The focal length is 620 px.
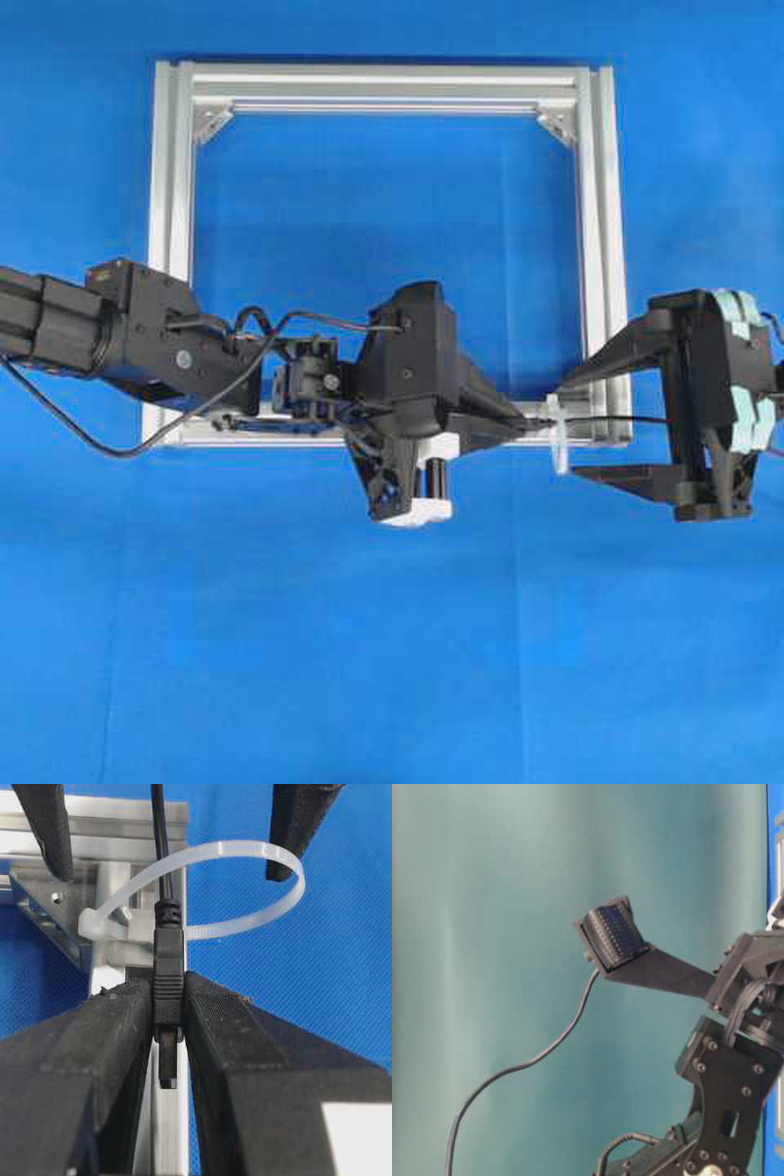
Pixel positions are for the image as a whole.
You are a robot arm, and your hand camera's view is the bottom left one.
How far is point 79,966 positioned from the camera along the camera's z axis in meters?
0.209

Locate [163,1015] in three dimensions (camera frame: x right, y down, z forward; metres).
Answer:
(-0.008, 0.008, 0.147)

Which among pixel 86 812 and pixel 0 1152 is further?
pixel 86 812

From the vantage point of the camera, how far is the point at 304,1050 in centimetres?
8.6

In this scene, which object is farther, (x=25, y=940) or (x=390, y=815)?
(x=390, y=815)

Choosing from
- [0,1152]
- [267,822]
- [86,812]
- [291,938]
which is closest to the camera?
[0,1152]

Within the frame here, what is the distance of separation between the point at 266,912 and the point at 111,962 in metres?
0.048

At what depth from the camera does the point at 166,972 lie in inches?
6.00

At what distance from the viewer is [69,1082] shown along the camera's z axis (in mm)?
73

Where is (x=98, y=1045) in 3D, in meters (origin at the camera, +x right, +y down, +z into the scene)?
(-0.014, 0.009, 0.088)

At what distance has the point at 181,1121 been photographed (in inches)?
6.63

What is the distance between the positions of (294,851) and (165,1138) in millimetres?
82

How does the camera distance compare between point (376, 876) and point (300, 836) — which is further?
point (376, 876)

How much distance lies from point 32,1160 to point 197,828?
209 mm

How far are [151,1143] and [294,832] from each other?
0.088m

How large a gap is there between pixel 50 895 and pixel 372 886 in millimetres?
129

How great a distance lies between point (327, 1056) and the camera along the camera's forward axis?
82 mm

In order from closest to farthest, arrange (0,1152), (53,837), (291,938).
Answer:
1. (0,1152)
2. (53,837)
3. (291,938)

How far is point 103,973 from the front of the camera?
0.187m

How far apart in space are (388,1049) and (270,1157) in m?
0.166

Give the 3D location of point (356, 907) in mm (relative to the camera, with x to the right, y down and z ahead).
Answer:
(62, -28, 246)

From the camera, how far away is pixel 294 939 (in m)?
0.234

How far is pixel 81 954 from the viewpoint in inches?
7.86
